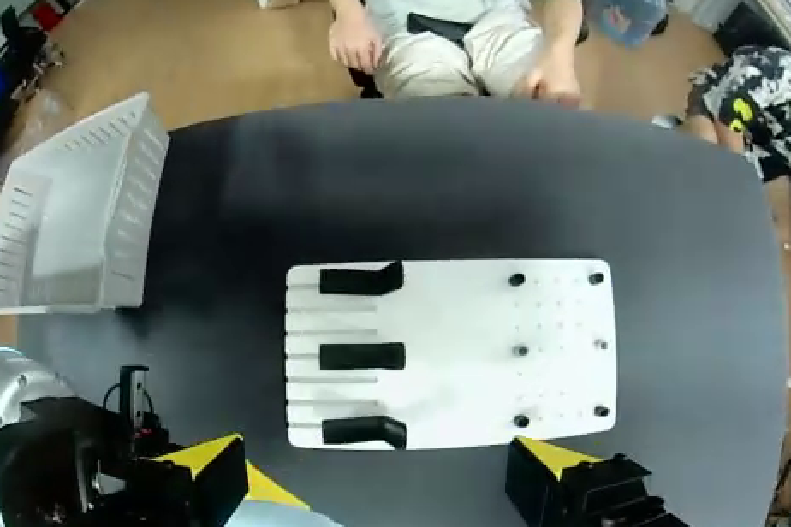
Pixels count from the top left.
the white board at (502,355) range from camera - 11.6 in
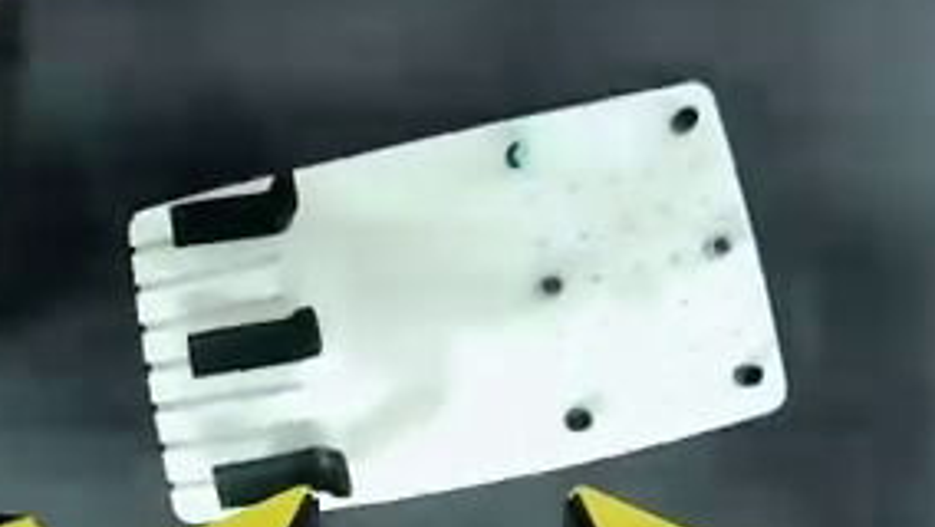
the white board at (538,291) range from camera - 12.3 in
